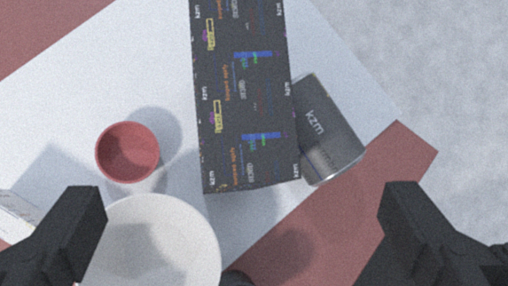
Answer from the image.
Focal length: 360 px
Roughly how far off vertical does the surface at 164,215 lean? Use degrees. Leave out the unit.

24

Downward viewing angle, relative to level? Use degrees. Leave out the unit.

77

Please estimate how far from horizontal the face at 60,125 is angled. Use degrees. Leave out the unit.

0

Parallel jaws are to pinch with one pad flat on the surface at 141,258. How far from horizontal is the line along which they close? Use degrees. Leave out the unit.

90

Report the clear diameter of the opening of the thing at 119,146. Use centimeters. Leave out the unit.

6.3

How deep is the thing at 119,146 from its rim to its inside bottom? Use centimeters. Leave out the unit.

2.3

